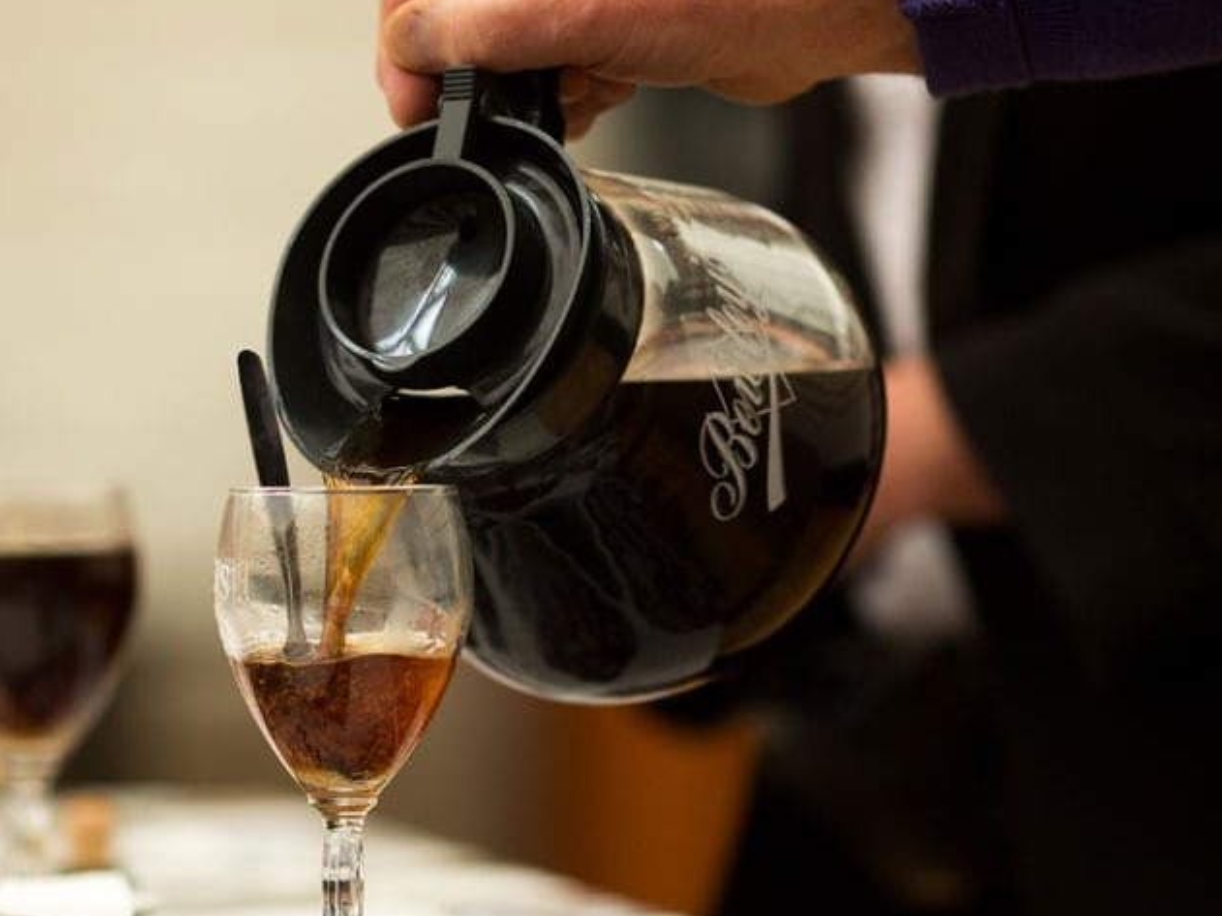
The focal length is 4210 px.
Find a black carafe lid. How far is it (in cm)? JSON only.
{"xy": [450, 291], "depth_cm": 119.3}
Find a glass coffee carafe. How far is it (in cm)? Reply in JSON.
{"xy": [583, 388], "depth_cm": 116.6}
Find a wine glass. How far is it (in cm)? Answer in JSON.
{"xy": [345, 667], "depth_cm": 117.5}
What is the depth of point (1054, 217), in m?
1.838
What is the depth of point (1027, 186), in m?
1.829
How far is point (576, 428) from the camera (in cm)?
117.5
